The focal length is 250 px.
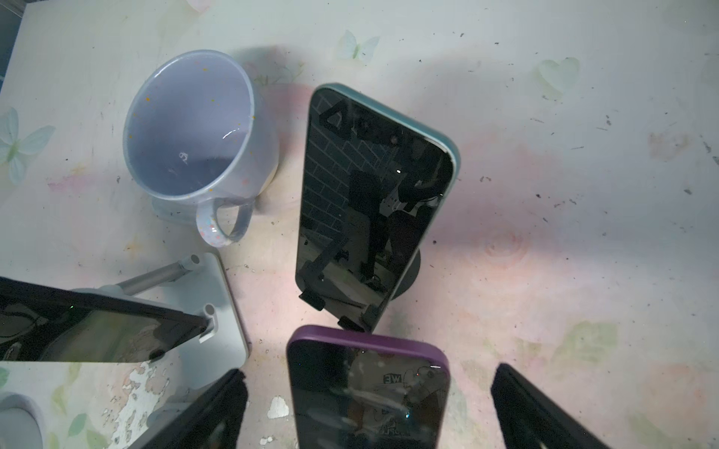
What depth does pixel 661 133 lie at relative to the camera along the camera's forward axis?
20.8 cm

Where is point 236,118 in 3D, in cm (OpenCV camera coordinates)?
(-12.8, -10.8, 25.2)

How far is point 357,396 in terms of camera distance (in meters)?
0.113

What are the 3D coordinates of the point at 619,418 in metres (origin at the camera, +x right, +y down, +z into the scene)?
(0.188, 0.127, 0.186)

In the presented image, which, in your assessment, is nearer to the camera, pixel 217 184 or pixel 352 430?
pixel 352 430

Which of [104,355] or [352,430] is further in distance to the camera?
[104,355]

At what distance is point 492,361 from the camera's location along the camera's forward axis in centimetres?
20.4

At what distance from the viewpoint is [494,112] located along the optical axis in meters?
0.234

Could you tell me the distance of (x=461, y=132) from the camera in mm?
237

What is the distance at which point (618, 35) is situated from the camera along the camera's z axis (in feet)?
0.742

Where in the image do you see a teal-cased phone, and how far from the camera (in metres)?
(370, 195), 0.123 metres

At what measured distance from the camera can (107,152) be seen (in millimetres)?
310

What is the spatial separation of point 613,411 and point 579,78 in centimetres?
25.7

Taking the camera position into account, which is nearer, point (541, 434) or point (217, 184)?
point (541, 434)

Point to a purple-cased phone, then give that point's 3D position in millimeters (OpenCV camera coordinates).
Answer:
[370, 392], at (2, 64, 110)

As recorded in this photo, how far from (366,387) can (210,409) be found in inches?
2.35

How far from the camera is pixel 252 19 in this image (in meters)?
0.300

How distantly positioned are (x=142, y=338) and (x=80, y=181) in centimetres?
27.3

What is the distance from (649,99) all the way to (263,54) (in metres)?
0.375
